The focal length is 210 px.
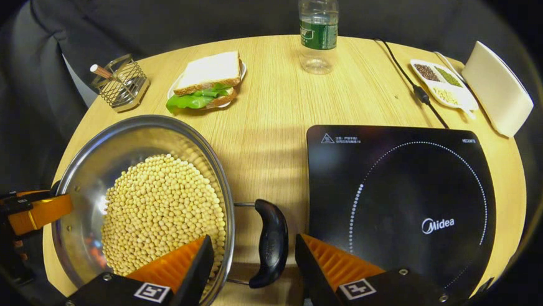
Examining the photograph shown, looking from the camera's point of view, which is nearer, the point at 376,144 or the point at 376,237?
the point at 376,237

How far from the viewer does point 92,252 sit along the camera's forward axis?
0.481 ft

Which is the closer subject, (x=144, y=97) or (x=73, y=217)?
(x=73, y=217)

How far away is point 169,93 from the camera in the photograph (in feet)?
1.053

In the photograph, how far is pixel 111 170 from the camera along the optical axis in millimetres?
201

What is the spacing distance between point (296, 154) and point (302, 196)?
0.186 feet

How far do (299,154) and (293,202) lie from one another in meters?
0.064

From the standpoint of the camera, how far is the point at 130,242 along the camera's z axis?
165 mm

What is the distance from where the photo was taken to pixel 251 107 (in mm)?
289

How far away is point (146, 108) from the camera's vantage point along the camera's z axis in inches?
12.82

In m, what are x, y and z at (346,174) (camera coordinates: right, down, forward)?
(0.066, 0.020, 0.171)

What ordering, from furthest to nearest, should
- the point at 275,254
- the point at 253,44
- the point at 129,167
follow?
the point at 253,44 → the point at 129,167 → the point at 275,254

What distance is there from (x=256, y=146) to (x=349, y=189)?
128mm

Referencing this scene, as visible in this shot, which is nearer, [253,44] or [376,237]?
[376,237]

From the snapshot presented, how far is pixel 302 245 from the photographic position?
12.9 centimetres

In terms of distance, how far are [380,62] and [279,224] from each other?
38.9 cm

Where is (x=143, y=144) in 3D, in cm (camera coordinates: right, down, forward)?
(-14.6, -1.4, 20.4)

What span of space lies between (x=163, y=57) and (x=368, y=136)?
0.557 metres

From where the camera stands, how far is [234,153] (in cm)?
24.7

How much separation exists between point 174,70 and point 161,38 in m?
0.263

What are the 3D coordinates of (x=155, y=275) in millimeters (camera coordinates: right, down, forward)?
(-58, 71, 74)

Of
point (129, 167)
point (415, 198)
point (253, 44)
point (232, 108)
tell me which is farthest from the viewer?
point (253, 44)

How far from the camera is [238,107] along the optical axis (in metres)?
0.293
